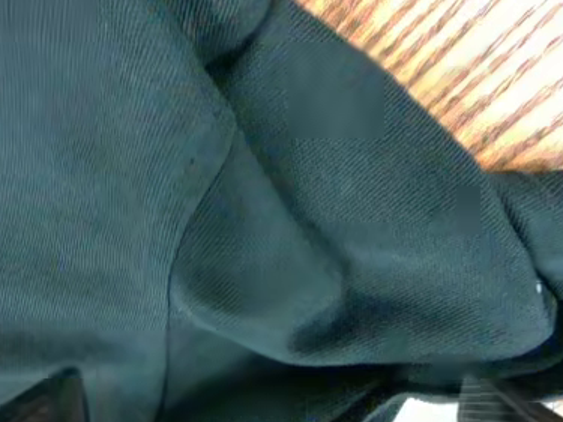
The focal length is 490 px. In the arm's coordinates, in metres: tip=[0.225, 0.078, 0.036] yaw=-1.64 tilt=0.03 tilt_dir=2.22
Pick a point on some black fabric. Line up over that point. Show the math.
Black fabric: at (379, 247)
Spot straight below the gripper: (287, 286)
Error right in the picture ≈ 0.023 m
Error up in the picture ≈ 0.011 m
Picture right, in the arm's axes = (cos(yaw), sin(yaw)) = (cos(-1.64), sin(-1.64)) = (-0.069, -0.998)
Picture up, in the arm's axes = (-sin(yaw), cos(yaw)) = (0.998, -0.069)
Move = error right × picture right + error up × picture up = 0.023 × (-0.069, -0.998) + 0.011 × (0.998, -0.069) = (0.009, -0.024) m
New position = tip + move = (0.225, 0.078) + (0.009, -0.024) = (0.234, 0.054) m
Length of the move = √(0.009² + (-0.024)²) = 0.026 m
Lined up before moving (within 0.02 m)? 0.026 ≥ 0.02, so no
